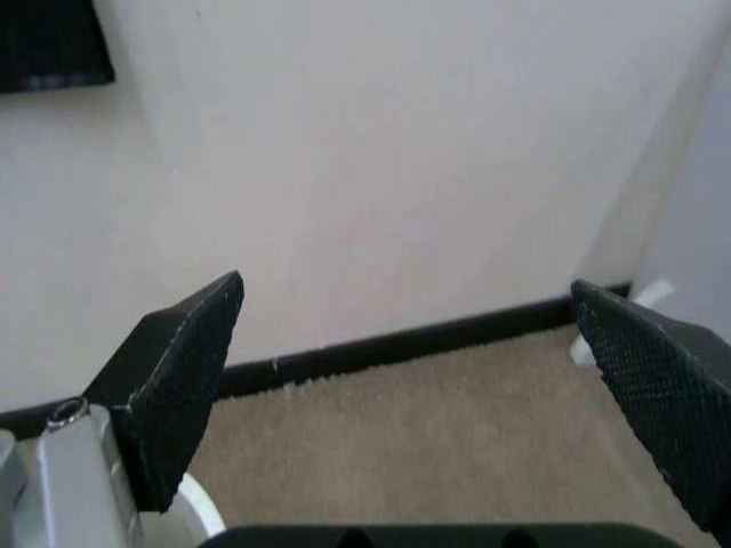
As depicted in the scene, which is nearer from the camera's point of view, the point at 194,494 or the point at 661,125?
the point at 194,494

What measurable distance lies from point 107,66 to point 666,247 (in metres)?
0.801

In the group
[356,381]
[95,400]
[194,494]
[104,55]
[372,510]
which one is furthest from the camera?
[356,381]

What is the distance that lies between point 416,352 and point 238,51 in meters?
0.455

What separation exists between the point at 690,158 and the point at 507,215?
10.72 inches

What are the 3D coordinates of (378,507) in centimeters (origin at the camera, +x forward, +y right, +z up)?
(52.1, 2.6, -24.5)

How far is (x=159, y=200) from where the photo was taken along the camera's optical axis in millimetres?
476

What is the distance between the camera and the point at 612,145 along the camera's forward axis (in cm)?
54.4

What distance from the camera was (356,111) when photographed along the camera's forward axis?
46.4 cm

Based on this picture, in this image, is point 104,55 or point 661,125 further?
point 661,125

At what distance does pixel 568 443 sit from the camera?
0.557m

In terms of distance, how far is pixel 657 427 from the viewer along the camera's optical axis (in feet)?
0.280

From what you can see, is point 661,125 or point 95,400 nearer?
point 95,400

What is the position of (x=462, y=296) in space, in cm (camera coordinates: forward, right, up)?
(63.6, 17.5, -2.7)

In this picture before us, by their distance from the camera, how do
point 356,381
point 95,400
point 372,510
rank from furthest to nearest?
point 356,381, point 372,510, point 95,400

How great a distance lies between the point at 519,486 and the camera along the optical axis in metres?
0.523

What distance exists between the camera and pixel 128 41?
0.393 meters

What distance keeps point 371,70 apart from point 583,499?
0.512 m

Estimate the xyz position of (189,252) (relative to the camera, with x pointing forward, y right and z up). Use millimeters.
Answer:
(517, -238, 23)

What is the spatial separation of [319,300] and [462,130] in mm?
284

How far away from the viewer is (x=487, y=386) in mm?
633

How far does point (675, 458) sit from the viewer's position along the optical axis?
0.081 m

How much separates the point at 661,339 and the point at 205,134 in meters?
0.467
